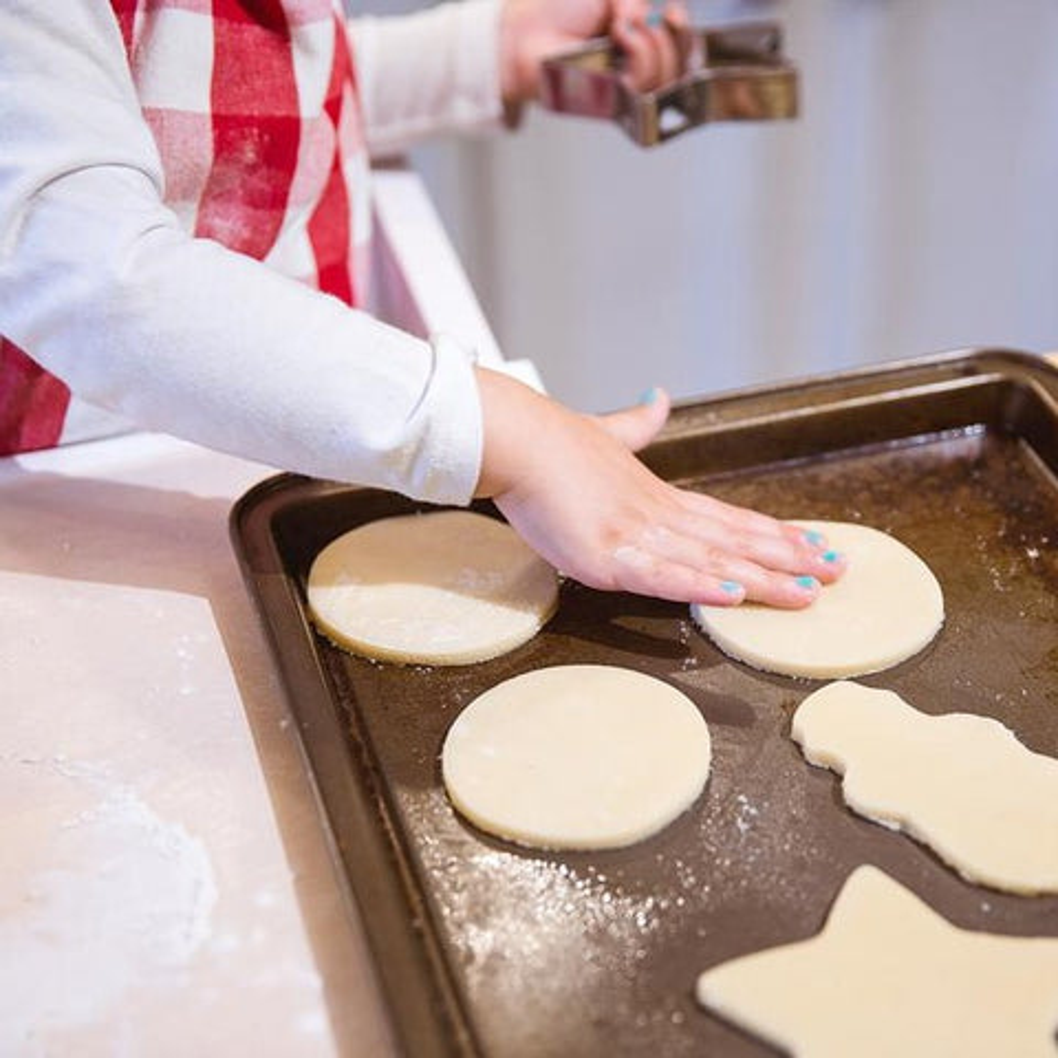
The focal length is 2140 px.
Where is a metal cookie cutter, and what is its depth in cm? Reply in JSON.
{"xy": [686, 100], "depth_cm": 80.7}
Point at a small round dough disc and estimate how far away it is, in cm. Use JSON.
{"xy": [576, 757], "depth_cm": 58.5}
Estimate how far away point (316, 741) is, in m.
0.56
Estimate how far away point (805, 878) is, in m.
0.55
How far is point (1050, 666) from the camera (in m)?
0.61
